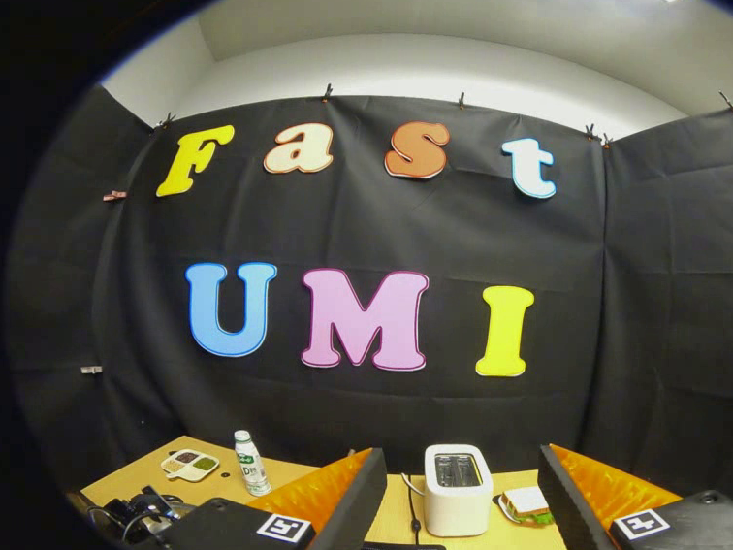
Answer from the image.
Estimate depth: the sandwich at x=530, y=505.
Close to 38.9 centimetres.
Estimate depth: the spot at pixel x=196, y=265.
Close to 93.0 centimetres.
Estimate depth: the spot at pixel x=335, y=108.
Close to 106.0 centimetres.
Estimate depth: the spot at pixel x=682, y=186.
Close to 59.9 centimetres.
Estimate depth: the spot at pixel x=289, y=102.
Close to 105.4 centimetres.
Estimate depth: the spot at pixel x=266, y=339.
Close to 91.6 centimetres.
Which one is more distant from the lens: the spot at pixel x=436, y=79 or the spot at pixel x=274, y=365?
The spot at pixel x=436, y=79, I'd say.
